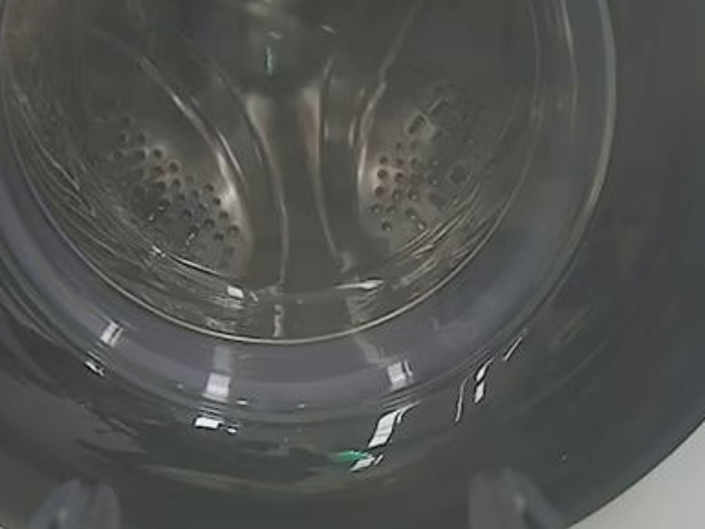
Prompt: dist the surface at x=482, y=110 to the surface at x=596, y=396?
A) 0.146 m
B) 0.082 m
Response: A) 0.146 m

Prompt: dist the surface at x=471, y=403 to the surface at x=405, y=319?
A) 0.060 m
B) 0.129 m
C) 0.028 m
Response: A) 0.060 m

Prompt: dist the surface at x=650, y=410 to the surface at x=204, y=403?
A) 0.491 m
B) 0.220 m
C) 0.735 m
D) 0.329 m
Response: B) 0.220 m

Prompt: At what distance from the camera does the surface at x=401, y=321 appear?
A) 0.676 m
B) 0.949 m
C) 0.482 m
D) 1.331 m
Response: C) 0.482 m

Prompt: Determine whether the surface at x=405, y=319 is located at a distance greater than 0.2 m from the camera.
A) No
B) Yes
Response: B) Yes

